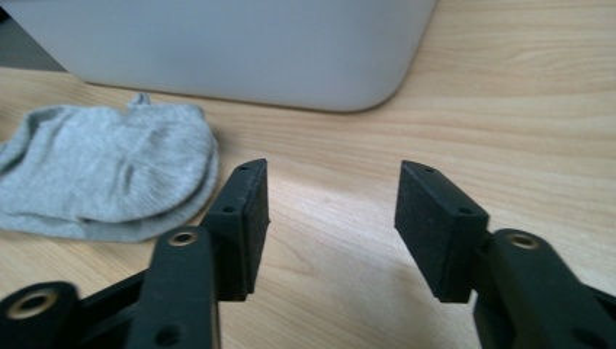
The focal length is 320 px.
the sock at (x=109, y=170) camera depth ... 15 centimetres
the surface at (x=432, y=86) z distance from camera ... 17 centimetres
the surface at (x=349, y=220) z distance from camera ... 14 centimetres
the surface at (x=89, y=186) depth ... 15 centimetres
